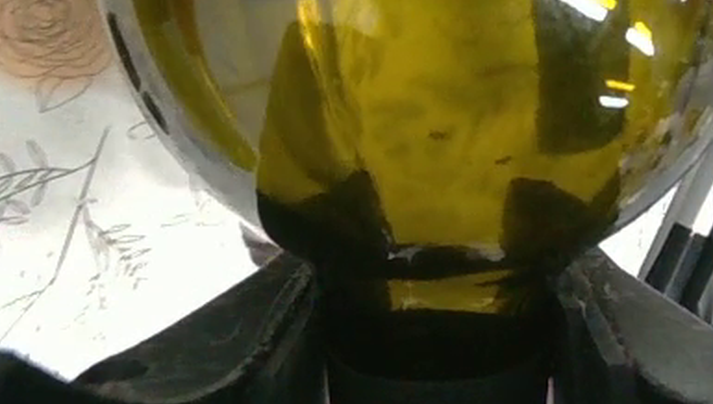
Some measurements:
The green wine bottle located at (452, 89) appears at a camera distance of 64 mm.
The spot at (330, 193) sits 73 mm from the camera.
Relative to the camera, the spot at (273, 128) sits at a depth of 69 mm.
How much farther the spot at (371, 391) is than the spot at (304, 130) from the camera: 26 mm.
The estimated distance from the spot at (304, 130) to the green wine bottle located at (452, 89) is 13 mm.
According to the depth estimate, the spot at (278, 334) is 86 mm from the camera.
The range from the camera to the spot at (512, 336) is 90 mm.
